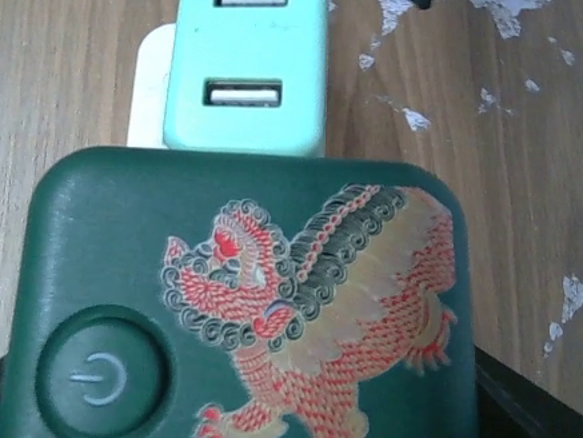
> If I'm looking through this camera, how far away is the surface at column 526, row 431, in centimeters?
About 7.1 centimeters.
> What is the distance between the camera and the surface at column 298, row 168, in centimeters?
Roughly 6.6 centimeters from the viewpoint.
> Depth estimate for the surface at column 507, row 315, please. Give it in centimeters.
Roughly 16.2 centimeters from the viewpoint.
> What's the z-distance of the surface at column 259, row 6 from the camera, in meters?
It's roughly 0.085 meters from the lens.
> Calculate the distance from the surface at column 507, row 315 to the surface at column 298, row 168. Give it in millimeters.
I get 119 millimeters.
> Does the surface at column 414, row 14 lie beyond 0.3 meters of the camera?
no
